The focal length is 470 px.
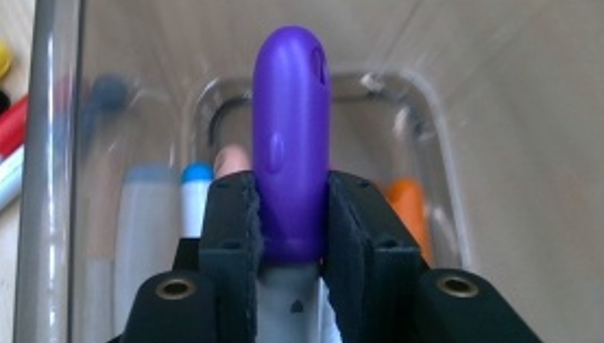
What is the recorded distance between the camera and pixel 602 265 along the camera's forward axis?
0.775 feet

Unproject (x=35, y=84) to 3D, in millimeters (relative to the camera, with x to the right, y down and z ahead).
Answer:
(-54, -18, 90)

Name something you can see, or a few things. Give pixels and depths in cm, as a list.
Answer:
- bin [55, 134]: 8.7 cm
- purple marker [291, 149]: 10.3 cm
- orange-capped marker [411, 204]: 20.9 cm

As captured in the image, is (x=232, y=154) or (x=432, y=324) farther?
(x=232, y=154)

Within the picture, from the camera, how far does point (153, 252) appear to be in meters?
0.207

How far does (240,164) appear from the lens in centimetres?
21.3

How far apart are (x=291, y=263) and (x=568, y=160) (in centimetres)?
20.1

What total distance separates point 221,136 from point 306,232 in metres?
0.135

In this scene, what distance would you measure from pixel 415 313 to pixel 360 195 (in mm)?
28

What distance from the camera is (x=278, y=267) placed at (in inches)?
3.93

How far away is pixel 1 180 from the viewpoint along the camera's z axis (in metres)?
0.192

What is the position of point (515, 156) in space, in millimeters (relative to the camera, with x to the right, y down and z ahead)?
(104, -7, 245)

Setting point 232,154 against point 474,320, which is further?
point 232,154

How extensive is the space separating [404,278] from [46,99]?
0.245 feet

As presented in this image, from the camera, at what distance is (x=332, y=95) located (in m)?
0.240

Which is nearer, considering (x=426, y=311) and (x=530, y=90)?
(x=426, y=311)

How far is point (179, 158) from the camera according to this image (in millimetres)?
221

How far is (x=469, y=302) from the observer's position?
0.070 meters
